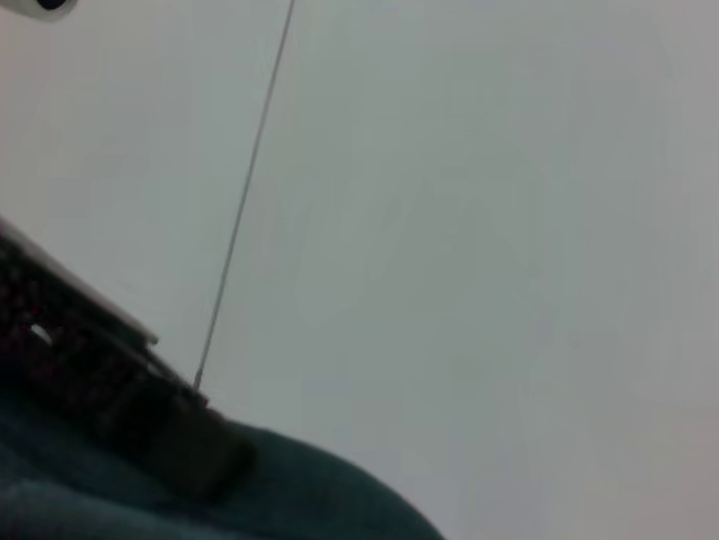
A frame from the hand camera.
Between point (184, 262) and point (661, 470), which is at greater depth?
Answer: Point (184, 262)
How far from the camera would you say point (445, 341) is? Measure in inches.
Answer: About 17.4 in
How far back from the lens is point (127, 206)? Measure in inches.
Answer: About 23.6 in
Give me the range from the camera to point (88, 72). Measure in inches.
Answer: About 25.3 in
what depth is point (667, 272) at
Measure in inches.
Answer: About 14.9 in
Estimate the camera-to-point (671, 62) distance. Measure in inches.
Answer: About 15.3 in
